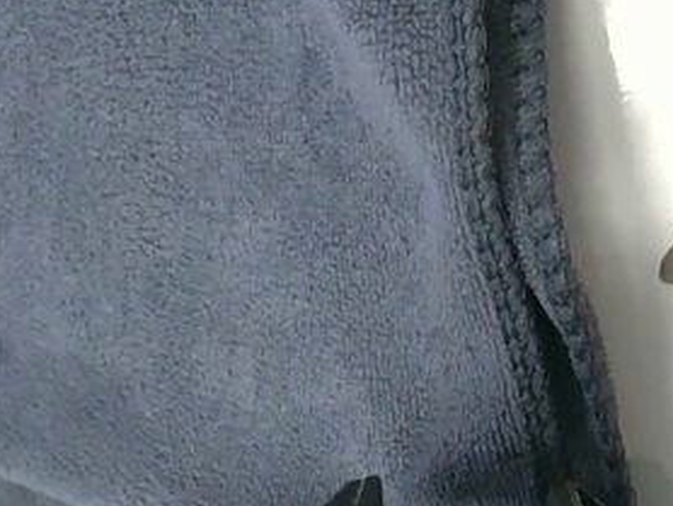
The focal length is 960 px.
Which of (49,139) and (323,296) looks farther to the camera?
(49,139)

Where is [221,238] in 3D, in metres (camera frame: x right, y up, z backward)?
(-0.022, 0.002, -0.192)

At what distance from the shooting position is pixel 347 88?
0.165 m

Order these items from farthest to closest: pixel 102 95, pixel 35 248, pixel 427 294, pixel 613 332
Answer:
pixel 35 248 → pixel 102 95 → pixel 427 294 → pixel 613 332

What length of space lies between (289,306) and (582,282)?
6.4 cm

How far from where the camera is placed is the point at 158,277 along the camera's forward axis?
206 millimetres

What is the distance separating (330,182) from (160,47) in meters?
0.045

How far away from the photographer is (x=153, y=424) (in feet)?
0.704

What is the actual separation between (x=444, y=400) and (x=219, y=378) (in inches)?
2.24

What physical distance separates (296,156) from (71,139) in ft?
0.201

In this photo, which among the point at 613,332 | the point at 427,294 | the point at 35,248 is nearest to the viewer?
the point at 613,332

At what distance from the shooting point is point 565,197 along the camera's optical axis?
137mm

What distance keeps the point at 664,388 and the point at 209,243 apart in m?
0.097

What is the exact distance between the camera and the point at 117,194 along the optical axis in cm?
20.8

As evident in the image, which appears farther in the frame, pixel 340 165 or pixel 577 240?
pixel 340 165

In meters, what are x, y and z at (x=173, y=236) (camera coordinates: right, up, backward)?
(-0.032, 0.003, -0.201)

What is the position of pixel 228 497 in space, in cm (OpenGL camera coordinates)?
(-2.3, -5.2, -20.2)

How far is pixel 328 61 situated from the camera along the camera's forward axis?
6.56 inches

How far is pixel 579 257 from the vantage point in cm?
13.8

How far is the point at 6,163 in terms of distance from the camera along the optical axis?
22.8 cm

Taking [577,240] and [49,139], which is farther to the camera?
[49,139]

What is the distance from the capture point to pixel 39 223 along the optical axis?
0.742 ft

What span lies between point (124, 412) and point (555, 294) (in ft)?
0.385
